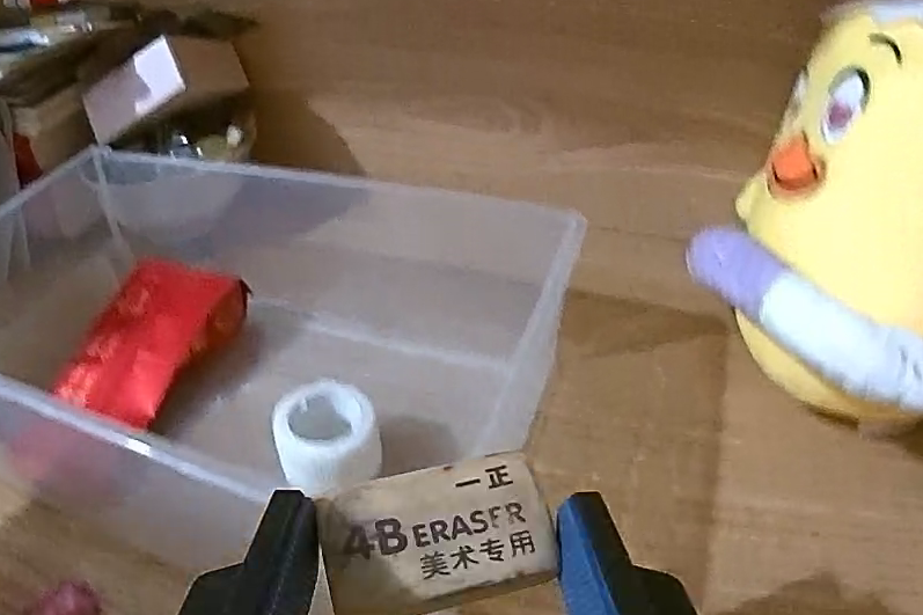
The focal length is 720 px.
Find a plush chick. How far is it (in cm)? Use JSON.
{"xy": [909, 182], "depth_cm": 19.7}
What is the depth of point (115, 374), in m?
0.288
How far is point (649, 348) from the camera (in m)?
0.322
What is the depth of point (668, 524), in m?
0.243
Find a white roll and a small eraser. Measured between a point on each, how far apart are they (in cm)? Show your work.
White roll: pixel (324, 427), depth: about 25.8 cm
Small eraser: pixel (433, 537), depth: about 11.7 cm
Difference in the image plane: about 3.9 cm
Depth difference = 25.8 - 11.7 = 14.1 cm
Distance = sqrt(difference in the image plane^2 + depth difference^2) = sqrt(3.9^2 + 14.1^2) = 14.6 cm
